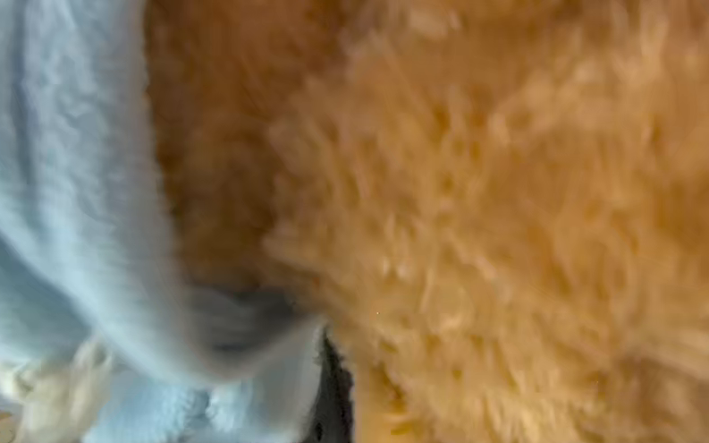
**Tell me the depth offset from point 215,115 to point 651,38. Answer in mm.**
-29 mm

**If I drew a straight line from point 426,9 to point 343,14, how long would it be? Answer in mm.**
15 mm

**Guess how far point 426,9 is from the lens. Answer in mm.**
84 mm

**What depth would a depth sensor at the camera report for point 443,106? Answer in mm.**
81 mm

